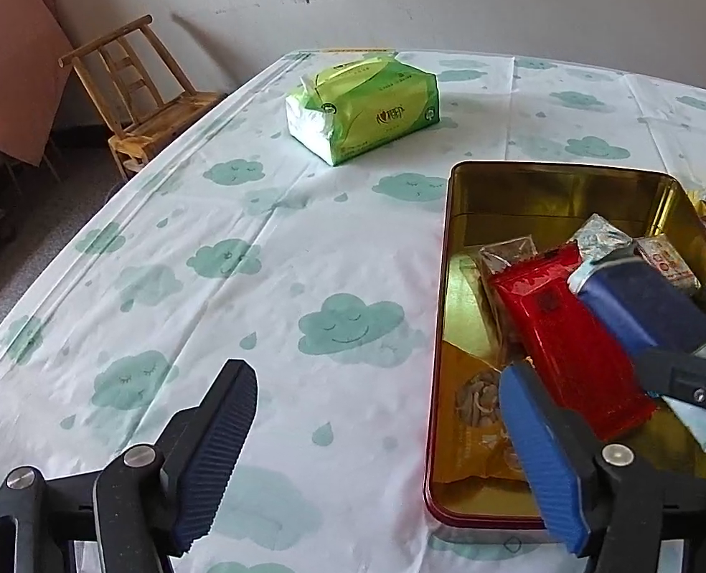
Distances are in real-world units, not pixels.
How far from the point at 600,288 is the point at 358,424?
140 mm

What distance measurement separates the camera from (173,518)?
0.068 metres

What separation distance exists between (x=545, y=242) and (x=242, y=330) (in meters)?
0.220

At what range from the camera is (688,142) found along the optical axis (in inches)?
14.43

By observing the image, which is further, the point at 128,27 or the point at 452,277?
the point at 128,27

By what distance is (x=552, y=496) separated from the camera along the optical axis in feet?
0.257

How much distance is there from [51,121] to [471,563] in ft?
7.400

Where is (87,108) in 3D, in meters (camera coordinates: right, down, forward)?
(-1.411, -0.894, 1.873)

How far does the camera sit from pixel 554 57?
1.046m

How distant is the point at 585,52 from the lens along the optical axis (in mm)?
999

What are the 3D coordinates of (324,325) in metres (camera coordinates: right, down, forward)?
(-0.018, 0.025, 0.277)

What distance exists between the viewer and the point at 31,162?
62.83 inches

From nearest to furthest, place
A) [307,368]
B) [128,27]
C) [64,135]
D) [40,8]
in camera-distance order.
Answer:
[307,368] < [128,27] < [40,8] < [64,135]

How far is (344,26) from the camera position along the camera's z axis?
47.82 inches

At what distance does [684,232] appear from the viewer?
9.58 inches

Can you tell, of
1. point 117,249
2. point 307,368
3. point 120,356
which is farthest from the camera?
point 117,249

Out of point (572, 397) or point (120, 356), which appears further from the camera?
point (120, 356)

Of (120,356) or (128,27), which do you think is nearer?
(120,356)

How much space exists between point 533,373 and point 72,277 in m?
0.387

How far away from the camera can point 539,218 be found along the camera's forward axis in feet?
1.021

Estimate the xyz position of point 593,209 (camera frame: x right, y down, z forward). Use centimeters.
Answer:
(18.2, -5.7, 29.6)

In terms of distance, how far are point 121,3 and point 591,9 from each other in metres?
1.751

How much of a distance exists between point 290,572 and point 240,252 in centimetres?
23.4
